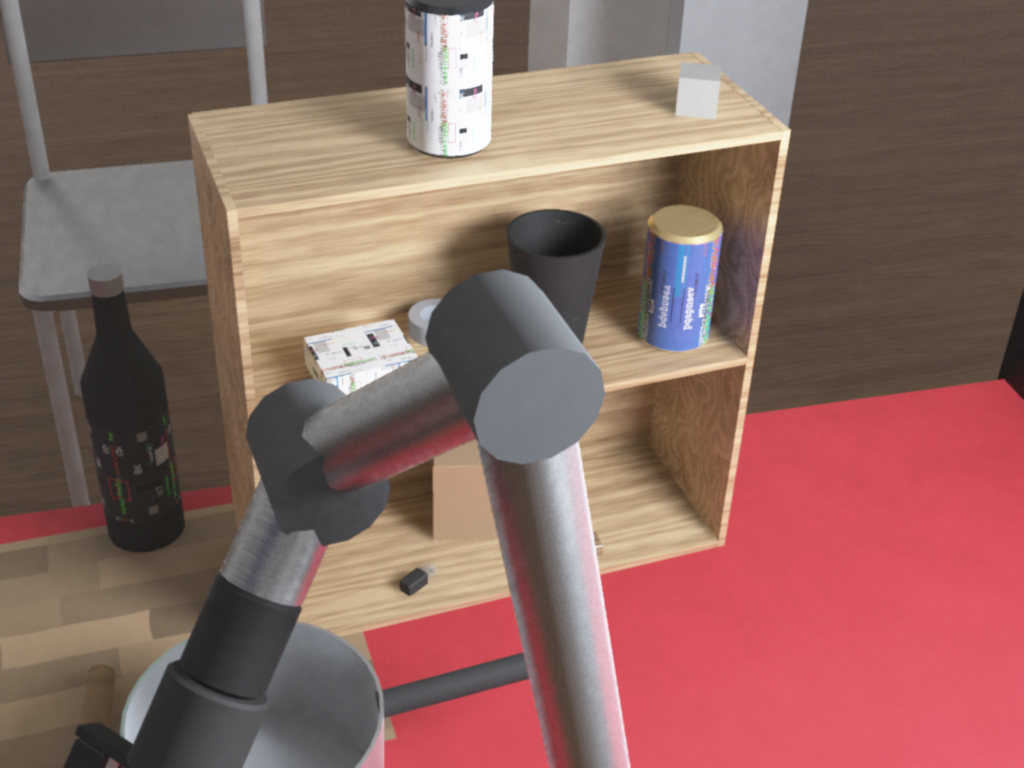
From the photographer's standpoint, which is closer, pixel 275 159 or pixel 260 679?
pixel 260 679

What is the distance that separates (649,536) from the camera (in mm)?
1408

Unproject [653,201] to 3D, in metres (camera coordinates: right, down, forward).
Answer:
(0.137, -0.177, 1.346)

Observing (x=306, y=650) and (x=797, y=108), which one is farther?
(x=797, y=108)

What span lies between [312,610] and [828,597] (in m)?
0.50

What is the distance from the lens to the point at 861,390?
2.74m

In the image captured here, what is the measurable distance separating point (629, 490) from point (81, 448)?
1.39 meters

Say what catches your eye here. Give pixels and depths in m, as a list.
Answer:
- box (461, 496): 1.361 m
- bottle (129, 425): 1.286 m

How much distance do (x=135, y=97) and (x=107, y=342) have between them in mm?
2671

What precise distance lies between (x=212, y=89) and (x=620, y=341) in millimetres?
2780

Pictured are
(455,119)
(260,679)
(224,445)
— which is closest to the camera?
(260,679)

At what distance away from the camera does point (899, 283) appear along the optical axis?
3.08 m

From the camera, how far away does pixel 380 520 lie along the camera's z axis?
141.5 centimetres

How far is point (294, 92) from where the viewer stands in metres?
3.80

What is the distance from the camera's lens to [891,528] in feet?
4.73

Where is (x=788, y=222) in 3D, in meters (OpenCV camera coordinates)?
(0.654, -0.382, 3.285)

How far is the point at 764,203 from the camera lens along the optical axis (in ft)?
3.90

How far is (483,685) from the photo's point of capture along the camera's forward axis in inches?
42.97
